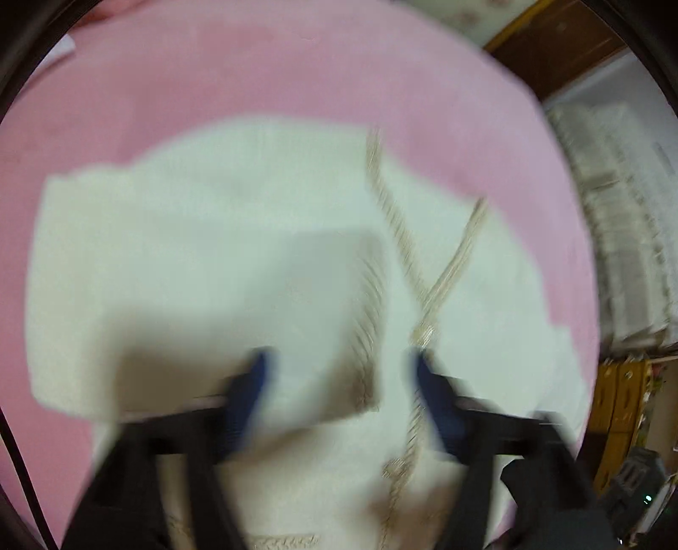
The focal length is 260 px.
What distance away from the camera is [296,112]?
0.169 meters

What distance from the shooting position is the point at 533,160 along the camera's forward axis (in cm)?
33.5

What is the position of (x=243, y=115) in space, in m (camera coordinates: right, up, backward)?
(-0.068, 0.125, -0.152)

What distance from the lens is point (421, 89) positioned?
24.7cm

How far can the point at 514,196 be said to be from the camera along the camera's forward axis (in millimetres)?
258

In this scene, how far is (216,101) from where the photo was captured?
5.82 inches

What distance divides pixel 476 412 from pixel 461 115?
354 mm

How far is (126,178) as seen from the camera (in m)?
0.114

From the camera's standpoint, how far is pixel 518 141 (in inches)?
12.90

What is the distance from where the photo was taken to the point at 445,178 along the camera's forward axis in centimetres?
20.7

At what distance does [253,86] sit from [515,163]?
1.181 ft

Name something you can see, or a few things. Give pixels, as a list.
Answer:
- cardigan [254,275]

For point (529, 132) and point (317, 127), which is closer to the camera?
point (317, 127)

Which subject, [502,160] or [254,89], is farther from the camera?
[502,160]

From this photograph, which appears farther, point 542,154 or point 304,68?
point 542,154

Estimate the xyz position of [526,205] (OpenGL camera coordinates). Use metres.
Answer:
(0.250, 0.107, -0.266)

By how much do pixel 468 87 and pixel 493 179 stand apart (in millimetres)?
246

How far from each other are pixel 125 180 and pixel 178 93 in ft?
0.306
